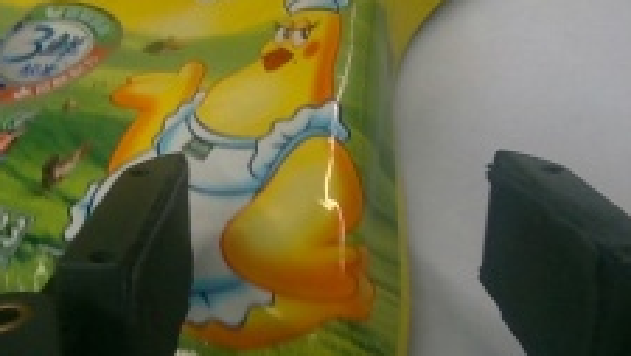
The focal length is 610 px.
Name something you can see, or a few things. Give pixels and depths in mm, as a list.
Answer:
- pouch (256, 99): 122 mm

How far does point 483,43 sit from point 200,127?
7.6 centimetres

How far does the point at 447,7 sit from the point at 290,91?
0.210 ft

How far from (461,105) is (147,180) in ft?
0.28

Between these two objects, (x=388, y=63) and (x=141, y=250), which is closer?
(x=141, y=250)

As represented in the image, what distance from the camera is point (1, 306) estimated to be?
62 millimetres

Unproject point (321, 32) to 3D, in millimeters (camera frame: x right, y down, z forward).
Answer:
(1, -30, 124)

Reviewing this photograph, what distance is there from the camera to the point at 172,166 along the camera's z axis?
9.3 centimetres

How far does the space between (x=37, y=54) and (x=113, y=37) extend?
0.02 m

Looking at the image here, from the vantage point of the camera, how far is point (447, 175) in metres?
0.14

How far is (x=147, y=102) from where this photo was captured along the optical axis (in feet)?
0.43

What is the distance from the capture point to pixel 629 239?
71mm

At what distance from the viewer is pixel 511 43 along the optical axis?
0.499ft

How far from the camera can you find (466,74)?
0.490 feet

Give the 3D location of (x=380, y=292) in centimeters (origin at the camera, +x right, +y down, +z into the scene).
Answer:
(1.1, 2.0, 11.0)

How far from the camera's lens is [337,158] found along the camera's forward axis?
110 millimetres

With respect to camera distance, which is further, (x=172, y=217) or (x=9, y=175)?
(x=9, y=175)

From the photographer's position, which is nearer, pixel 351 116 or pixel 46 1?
pixel 351 116
